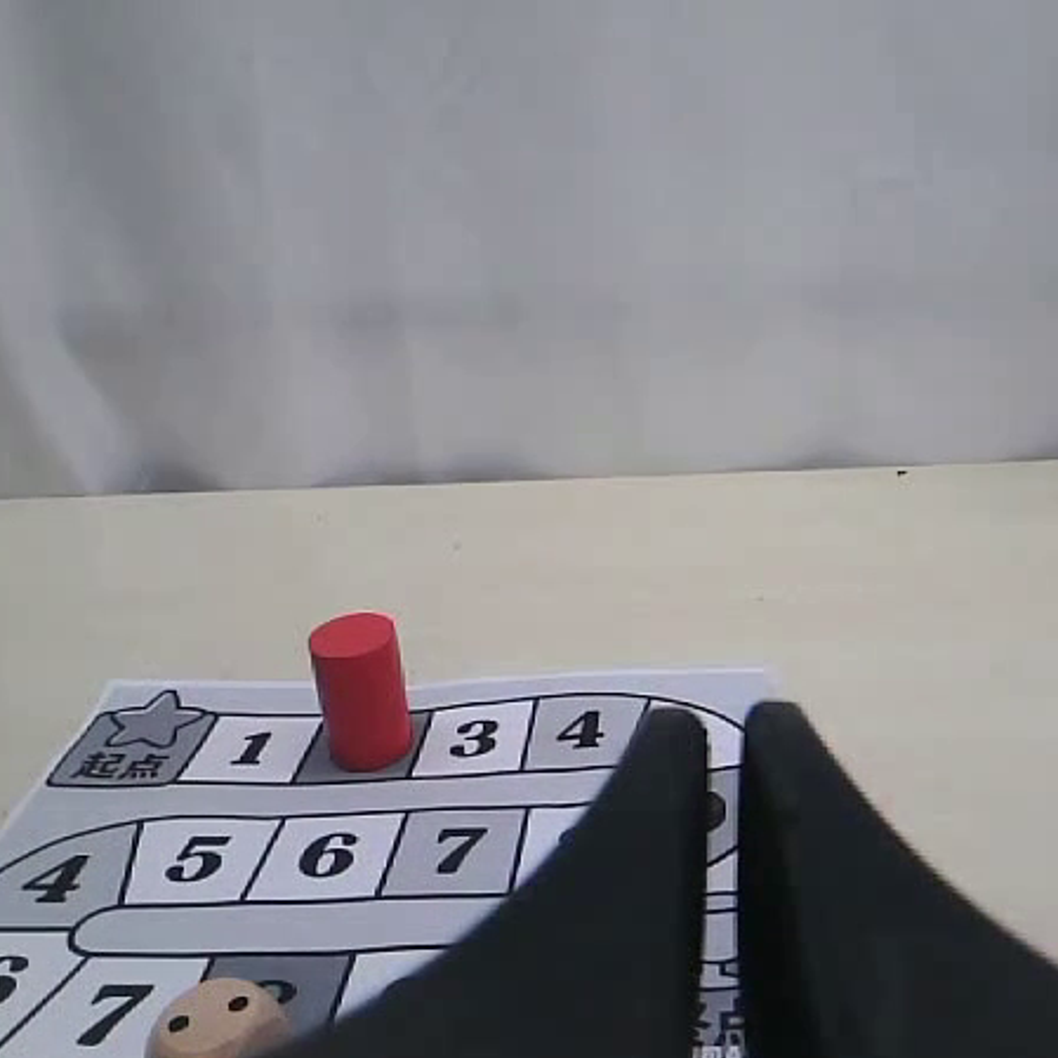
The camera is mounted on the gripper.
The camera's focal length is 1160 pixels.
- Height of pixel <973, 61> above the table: 237 mm
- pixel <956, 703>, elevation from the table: 0 mm
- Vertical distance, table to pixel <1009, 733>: 0 mm
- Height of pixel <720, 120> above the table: 212 mm
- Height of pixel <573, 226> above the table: 156 mm
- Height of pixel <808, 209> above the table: 162 mm
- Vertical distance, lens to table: 293 mm
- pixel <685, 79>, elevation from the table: 234 mm
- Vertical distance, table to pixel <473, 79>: 237 mm
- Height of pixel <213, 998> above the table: 29 mm
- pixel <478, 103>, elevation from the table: 225 mm
